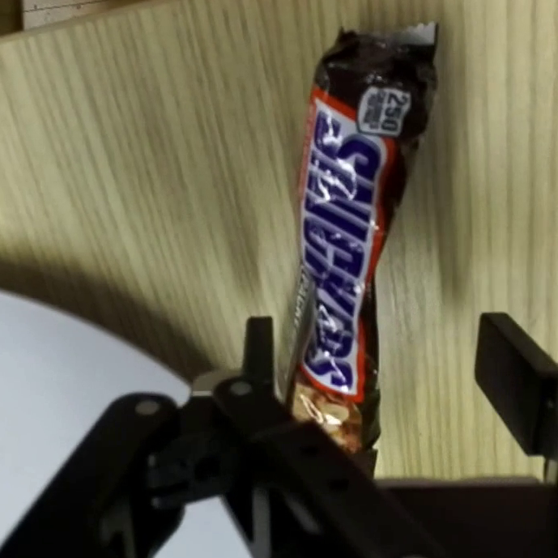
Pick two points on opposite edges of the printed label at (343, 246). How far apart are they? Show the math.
Actual span ~ 2.1 cm
Edges: (301, 242), (378, 250)
Span in the image = sqrt((378 - 301)**2 + (250 - 242)**2) = 77 px
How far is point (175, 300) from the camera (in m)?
0.192
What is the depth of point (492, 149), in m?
0.169
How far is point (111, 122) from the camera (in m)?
0.170
